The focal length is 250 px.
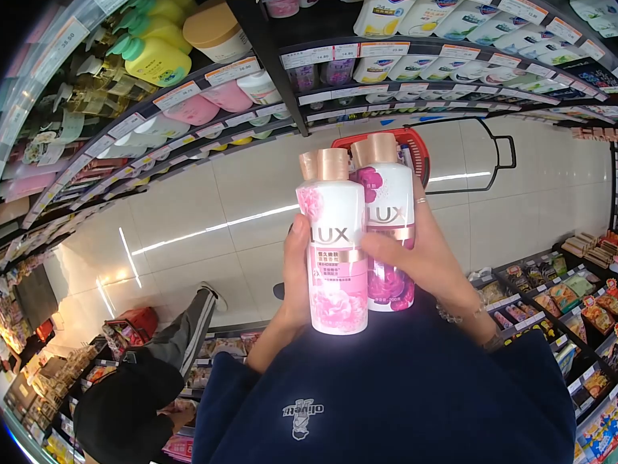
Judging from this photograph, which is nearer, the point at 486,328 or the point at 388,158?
the point at 388,158

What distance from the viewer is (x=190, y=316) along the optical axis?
1.27 m

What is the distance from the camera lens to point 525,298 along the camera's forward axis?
1051 mm

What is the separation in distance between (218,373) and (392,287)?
26.4 cm

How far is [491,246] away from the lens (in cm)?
146.5

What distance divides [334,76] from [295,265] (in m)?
0.55

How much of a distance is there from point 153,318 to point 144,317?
131mm

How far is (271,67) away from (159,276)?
6.040 ft

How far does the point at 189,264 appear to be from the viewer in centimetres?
163.1

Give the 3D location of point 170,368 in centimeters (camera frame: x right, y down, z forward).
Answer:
(-60.2, 54.4, 79.2)

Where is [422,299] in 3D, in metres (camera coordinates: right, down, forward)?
(0.148, 0.088, 0.290)

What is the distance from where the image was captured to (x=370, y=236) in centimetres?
19.8

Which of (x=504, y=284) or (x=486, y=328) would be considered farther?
(x=504, y=284)

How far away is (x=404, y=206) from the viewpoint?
0.21 metres

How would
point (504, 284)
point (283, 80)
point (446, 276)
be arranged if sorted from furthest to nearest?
point (504, 284) > point (283, 80) > point (446, 276)

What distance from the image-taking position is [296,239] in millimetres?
211

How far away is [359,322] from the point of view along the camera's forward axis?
0.730 ft

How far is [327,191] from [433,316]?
20.9cm

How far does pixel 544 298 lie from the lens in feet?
3.20

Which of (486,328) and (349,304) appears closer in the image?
(349,304)

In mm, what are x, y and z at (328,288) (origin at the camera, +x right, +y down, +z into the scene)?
(17, 51, 218)

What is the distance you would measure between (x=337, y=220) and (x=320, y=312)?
91 millimetres

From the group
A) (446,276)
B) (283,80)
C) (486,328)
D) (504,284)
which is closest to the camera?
(446,276)
